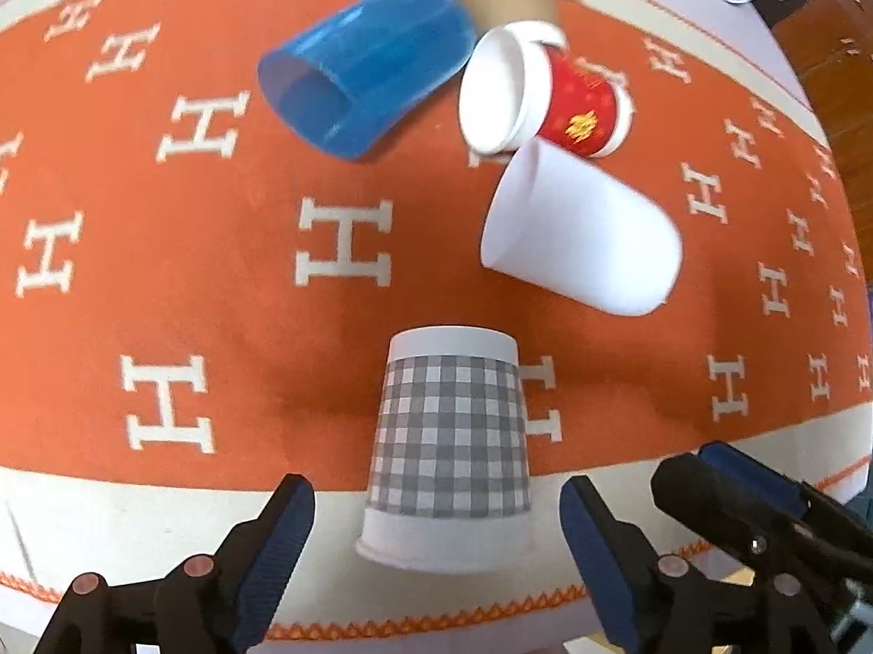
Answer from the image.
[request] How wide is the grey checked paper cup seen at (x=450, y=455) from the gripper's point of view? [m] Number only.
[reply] 0.060
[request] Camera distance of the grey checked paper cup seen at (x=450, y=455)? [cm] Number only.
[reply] 14.5
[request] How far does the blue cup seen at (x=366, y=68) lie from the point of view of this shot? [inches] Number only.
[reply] 6.0
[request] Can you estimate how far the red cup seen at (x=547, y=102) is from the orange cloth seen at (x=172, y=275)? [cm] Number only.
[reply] 20.2
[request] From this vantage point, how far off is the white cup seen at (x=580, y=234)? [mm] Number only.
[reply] 174
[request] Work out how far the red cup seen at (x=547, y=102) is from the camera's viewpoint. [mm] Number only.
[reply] 172
